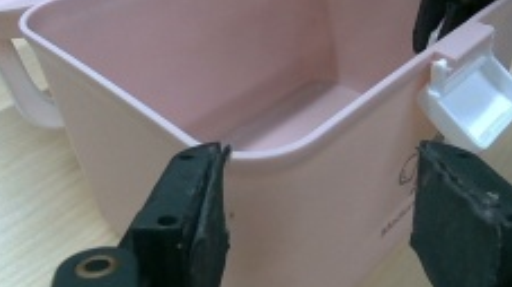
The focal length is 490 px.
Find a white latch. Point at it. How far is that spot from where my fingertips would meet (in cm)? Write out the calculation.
Where the fingertips would meet: at (323, 177), depth ≈ 11.4 cm
White latch: at (472, 100), depth ≈ 19.3 cm
Ahead = object depth − fingertip depth = 19.3 − 11.4 = 7.9 cm
Right of the fingertips ≈ 6.6 cm
Down from the fingertips ≈ -2.5 cm
Distance = √(ahead² + right² + down²) = √(7.9² + 6.6² + (-2.5)²) = 10.6 cm
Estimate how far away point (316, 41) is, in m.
0.377
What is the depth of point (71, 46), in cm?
23.9
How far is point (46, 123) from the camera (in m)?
0.316
